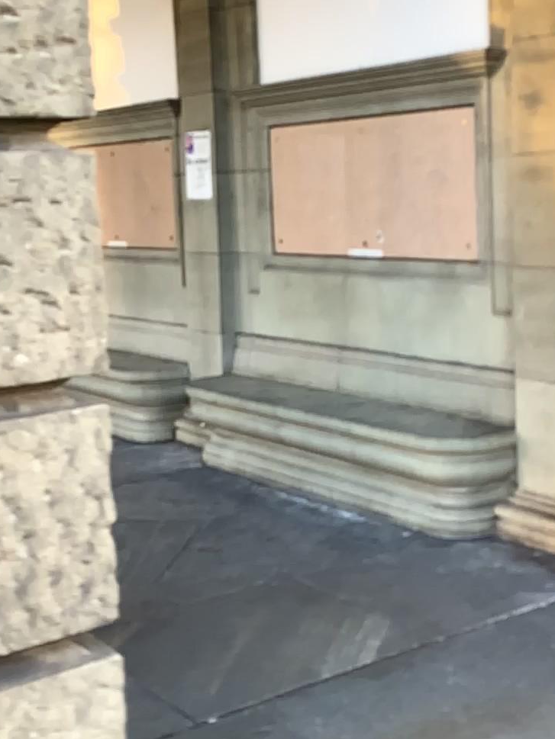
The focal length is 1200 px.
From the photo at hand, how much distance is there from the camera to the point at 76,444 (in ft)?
7.97

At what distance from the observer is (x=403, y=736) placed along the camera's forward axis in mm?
3663

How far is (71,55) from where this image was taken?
2.29 meters

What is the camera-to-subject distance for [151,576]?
4.96 m

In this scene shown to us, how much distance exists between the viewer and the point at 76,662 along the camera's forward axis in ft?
8.11

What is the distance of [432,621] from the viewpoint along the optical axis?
447 cm

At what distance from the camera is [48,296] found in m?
2.33
